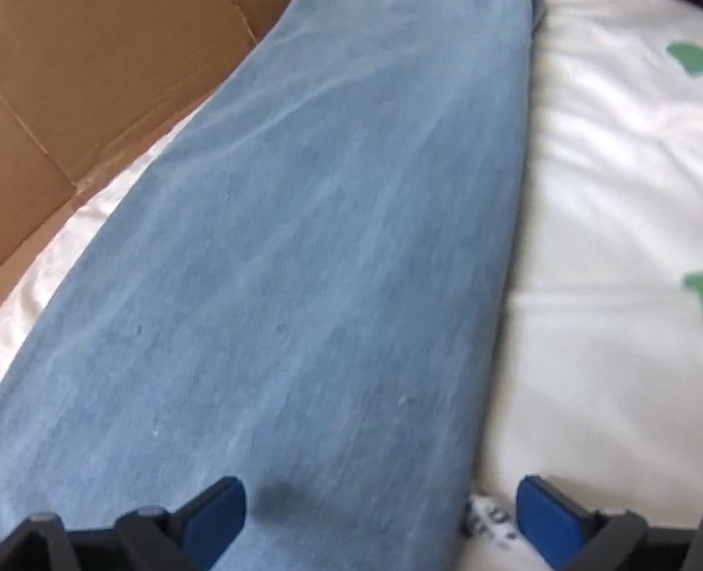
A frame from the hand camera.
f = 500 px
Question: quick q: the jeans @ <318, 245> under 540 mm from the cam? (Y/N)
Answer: Y

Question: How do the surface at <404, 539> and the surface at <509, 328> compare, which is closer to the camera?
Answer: surface at <404, 539>

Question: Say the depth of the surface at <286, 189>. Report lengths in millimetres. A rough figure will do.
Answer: 253

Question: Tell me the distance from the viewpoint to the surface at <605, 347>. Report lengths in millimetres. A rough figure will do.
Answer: 146

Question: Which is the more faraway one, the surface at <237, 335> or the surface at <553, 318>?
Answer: surface at <237, 335>

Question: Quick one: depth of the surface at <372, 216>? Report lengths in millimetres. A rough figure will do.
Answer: 220

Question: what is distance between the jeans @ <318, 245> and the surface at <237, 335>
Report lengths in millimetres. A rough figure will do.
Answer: 53

